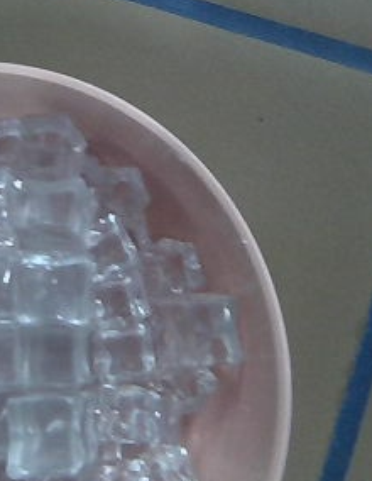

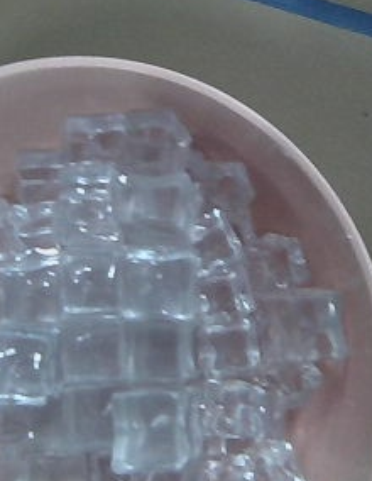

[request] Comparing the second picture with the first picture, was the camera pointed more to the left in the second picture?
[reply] Yes.
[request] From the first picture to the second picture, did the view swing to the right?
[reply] No.
